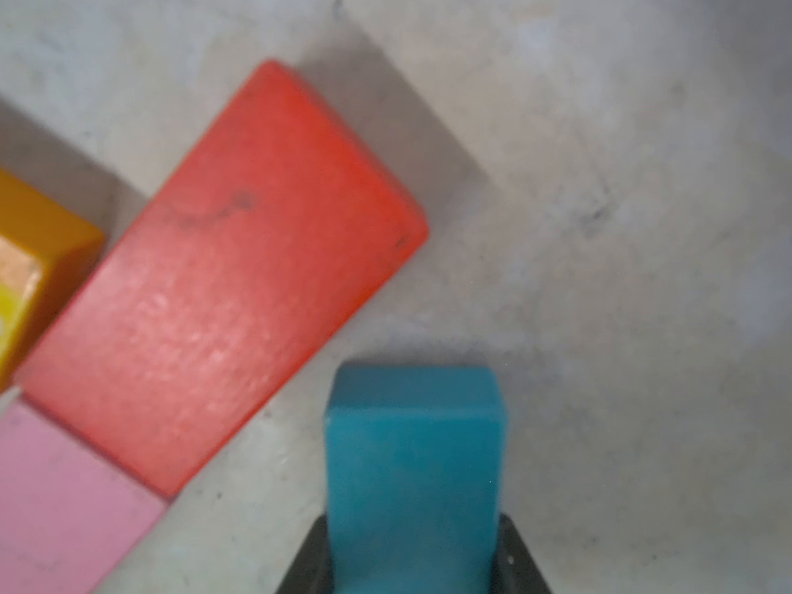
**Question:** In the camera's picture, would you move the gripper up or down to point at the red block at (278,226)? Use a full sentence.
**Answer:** For the fingers to point right at the red block at (278,226), the wrist-cam view says move up.

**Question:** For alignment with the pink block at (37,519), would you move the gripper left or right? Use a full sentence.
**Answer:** To reach the pink block at (37,519), the hand has to go left.

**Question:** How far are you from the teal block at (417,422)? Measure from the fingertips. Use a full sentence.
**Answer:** The distance from the fingertips to the teal block at (417,422) is 3.7 centimetres.

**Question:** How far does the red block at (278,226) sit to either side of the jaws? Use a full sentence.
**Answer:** Measured left/right from the fingertips, the red block at (278,226) sits 1.9 centimetres left.

